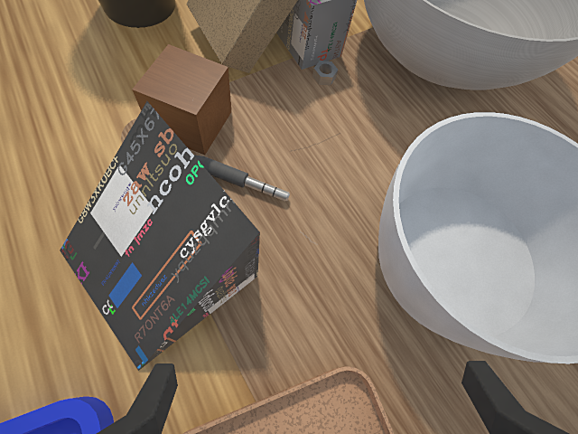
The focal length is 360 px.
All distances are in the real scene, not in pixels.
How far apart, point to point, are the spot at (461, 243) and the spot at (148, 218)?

about 19 cm

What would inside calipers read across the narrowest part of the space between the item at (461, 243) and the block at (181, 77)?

about 11 cm

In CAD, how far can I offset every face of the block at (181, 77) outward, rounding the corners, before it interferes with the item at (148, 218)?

about 2 cm

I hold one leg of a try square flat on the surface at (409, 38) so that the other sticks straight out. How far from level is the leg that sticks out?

about 14°

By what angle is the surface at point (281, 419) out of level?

about 0°

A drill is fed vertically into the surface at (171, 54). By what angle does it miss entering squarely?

about 0°

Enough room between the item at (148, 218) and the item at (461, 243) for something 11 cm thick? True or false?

false

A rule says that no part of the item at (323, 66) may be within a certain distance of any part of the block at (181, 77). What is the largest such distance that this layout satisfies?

about 7 cm

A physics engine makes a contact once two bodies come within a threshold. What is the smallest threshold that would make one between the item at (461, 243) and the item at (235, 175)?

about 6 cm

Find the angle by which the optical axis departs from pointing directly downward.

about 24°

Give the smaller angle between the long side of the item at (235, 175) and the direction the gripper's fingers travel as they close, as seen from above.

about 22°

